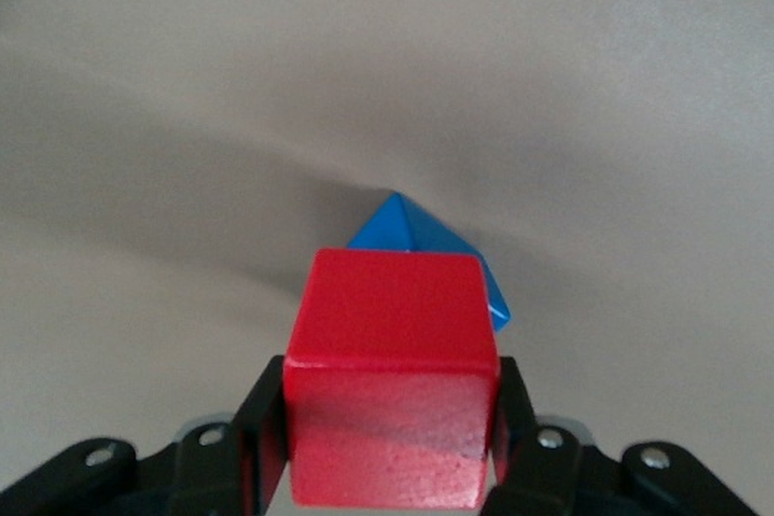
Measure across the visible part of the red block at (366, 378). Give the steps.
Actual span ≈ 5.0 cm
Edge pixels: (283, 377), (498, 380)
Apparent span = √((498 - 283)² + (380 - 377)²) = 215 px
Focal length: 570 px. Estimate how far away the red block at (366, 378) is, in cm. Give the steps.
Depth = focal length × actual span / apparent span = 570 × 5.0 / 215 = 13.3 cm
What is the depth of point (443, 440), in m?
0.140
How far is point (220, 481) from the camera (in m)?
0.100
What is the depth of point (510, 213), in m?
0.244
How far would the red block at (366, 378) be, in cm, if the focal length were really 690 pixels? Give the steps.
Depth = focal length × actual span / apparent span = 690 × 5.0 / 215 = 16.0 cm
